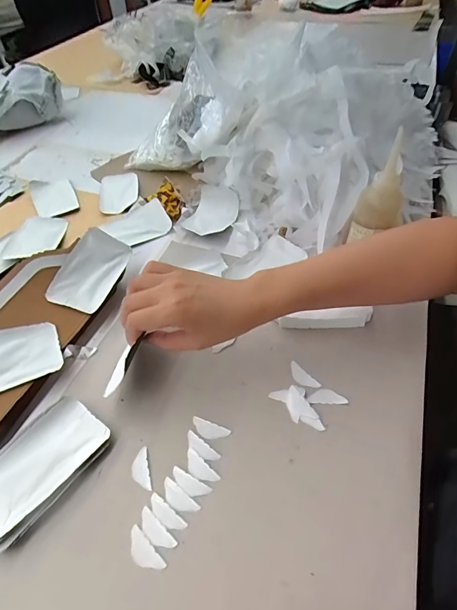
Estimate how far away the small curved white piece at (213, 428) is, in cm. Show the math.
Opposite edges: (192, 419), (230, 434)
Real size ≈ 4.1 cm
Apparent size = √((230 - 192)² + (434 - 419)²) = 41 px
Focal length ≈ 370 px
Depth = focal length · real size / apparent size = 370 · 4.1 / 41 = 37.0 cm
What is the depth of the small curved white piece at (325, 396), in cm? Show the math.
Opposite edges: (307, 398), (347, 399)
Real size ≈ 4.3 cm
Apparent size = √((347 - 307)² + (399 - 398)²) = 40 px
Depth = focal length · real size / apparent size = 370 · 4.3 / 40 = 39.8 cm
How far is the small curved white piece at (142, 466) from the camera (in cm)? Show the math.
Opposite edges: (143, 446), (149, 491)
Real size ≈ 4.3 cm
Apparent size = √((149 - 143)² + (491 - 446)²) = 45 px
Depth = focal length · real size / apparent size = 370 · 4.3 / 45 = 35.4 cm
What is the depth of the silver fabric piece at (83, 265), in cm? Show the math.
Opposite edges: (112, 236), (65, 306)
Real size ≈ 11.0 cm
Apparent size = √((112 - 65)² + (306 - 236)²) = 84 px
Depth = focal length · real size / apparent size = 370 · 11.0 / 84 = 48.5 cm
